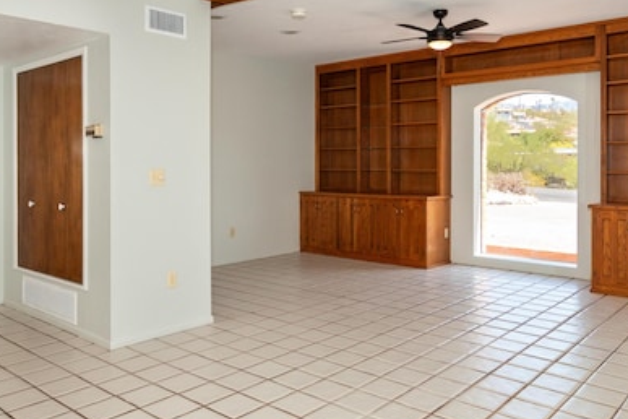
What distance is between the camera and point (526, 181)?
23.0 feet

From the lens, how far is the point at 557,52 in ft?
20.8

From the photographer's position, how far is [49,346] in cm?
428

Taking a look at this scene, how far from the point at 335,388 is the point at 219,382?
2.32 feet

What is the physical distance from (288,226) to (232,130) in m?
1.69

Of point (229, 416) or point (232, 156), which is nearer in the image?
point (229, 416)

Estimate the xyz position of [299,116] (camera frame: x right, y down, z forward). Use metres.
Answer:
(-0.21, -1.37, 8.35)

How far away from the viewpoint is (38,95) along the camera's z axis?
194 inches

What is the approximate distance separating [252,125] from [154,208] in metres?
3.48

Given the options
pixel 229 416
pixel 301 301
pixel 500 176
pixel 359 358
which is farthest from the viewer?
pixel 500 176

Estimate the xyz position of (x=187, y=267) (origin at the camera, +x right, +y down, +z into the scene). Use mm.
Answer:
(-1011, 453, 4667)

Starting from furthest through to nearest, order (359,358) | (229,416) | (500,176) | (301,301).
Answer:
(500,176) → (301,301) → (359,358) → (229,416)

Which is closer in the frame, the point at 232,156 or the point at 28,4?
the point at 28,4

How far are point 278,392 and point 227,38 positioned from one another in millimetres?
4260

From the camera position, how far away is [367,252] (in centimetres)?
775

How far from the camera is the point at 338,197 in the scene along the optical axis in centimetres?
801

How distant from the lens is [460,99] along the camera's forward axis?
7.27 m

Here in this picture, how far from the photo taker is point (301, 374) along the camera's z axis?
373 centimetres

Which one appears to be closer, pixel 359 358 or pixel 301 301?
pixel 359 358

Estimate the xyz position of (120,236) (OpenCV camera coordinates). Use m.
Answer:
(-1.40, 0.19, 4.23)

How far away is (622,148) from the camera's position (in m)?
6.08

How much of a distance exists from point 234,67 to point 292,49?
32.7 inches

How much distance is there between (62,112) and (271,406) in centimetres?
291
